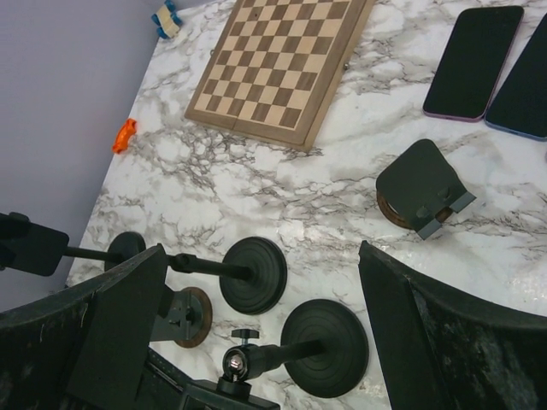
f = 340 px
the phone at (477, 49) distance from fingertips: 16.2 inches
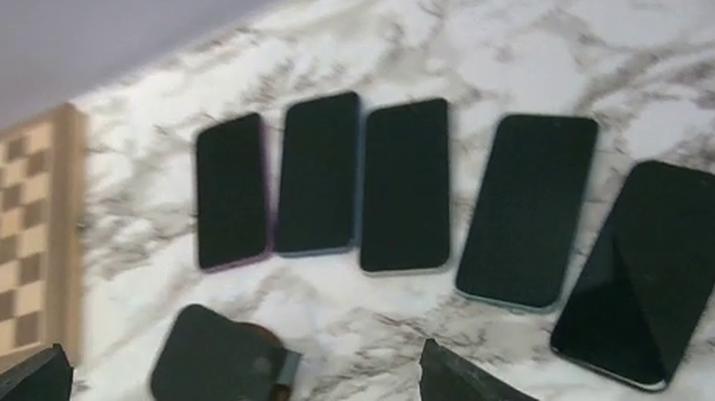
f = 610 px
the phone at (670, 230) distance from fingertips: 14.1 inches
